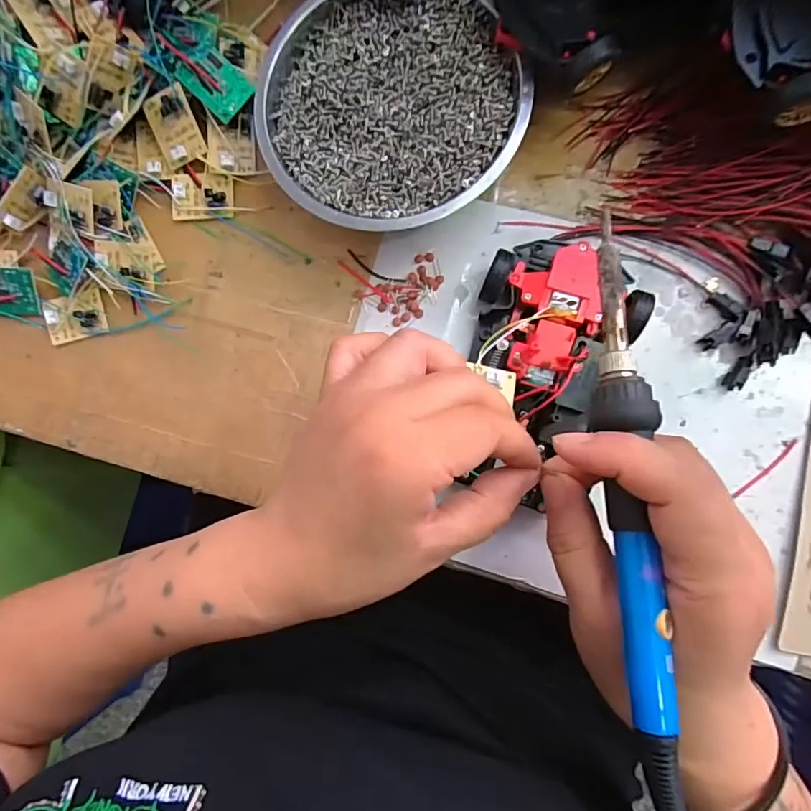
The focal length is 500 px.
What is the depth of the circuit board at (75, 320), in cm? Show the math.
Opposite edges: (45, 325), (104, 307)
True size: about 4.0 cm
Size in pixels = sqrt((104 - 45)^2 + (325 - 307)^2) = 62 px
Distance from the camera = focal length * true size / size in pixels = 500 * 4.0 / 62 = 32.3 cm
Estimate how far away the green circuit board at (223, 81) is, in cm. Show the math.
Opposite edges: (177, 60), (236, 115)
True size: about 5.0 cm
Size in pixels = sqrt((236 - 177)^2 + (115 - 60)^2) = 81 px
Distance from the camera = focal length * true size / size in pixels = 500 * 5.0 / 81 = 30.9 cm
